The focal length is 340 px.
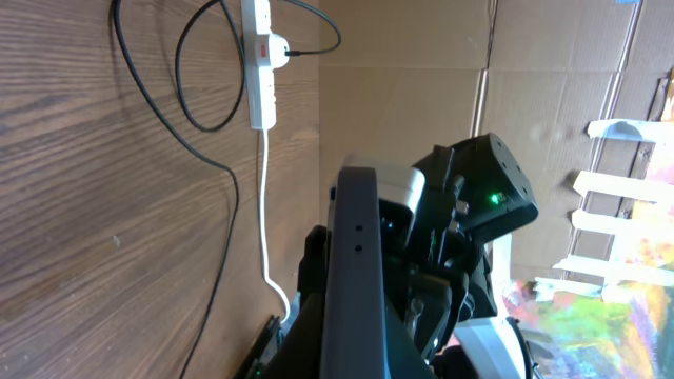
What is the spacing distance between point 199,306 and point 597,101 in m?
0.98

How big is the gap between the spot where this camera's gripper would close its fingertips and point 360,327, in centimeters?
2.9

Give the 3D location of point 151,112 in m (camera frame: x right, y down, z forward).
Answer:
(-0.198, -0.083, 0.360)

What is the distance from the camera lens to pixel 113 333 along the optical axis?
33.3cm

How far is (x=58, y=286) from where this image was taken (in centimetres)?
27.5

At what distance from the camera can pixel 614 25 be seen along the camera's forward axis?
777 millimetres

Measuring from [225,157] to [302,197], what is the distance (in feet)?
1.33

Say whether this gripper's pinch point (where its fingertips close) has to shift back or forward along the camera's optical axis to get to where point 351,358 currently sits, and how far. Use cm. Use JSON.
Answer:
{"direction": "back", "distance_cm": 3.3}

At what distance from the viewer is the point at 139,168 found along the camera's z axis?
0.35 m

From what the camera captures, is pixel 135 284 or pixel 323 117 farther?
pixel 323 117

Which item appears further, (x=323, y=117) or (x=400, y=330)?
(x=323, y=117)

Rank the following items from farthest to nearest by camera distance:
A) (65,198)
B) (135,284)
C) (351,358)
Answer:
(135,284)
(65,198)
(351,358)

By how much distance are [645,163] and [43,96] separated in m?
1.16

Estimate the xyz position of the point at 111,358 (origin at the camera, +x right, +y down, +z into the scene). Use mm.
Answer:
(-223, 166, 333)

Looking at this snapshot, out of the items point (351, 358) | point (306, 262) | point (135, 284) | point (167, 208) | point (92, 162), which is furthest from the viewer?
point (167, 208)

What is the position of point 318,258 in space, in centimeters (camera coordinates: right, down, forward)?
(-1.2, 4.2, 20.9)

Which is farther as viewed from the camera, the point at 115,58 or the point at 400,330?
the point at 115,58

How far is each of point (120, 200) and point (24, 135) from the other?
0.10m

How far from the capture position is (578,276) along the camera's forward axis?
98.2cm

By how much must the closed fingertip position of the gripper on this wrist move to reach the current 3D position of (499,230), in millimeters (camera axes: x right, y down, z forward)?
(123, -4, 161)

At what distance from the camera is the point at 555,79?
833 millimetres

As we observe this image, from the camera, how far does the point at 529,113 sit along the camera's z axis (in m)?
0.87

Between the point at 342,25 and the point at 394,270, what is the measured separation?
854 mm

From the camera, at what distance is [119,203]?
1.076ft

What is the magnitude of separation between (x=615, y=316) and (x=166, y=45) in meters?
1.30

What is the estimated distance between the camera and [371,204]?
0.09 metres

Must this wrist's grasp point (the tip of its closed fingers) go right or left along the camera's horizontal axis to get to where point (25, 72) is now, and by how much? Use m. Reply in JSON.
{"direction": "left", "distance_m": 0.221}
